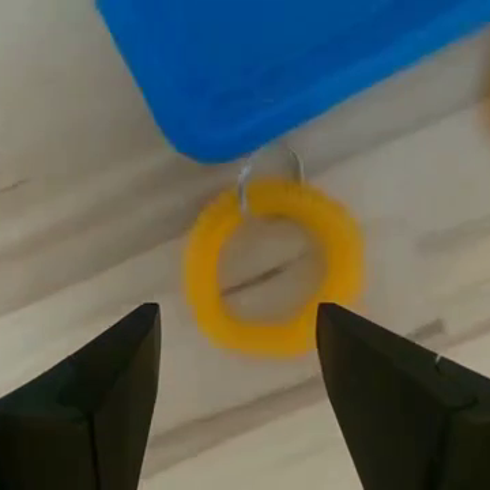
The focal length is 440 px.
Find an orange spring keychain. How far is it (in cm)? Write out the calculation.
Pixel: (268, 198)
Edges: (205, 333), (334, 200)
Size in pixels = √((334 - 205)² + (333 - 200)²) = 185 px
True size ≈ 5.6 cm
Distance = focal length × true size / size in pixels = 440 × 5.6 / 185 = 13.3 cm
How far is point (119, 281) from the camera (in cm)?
13.3
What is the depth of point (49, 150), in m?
0.124
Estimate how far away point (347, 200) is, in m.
0.132
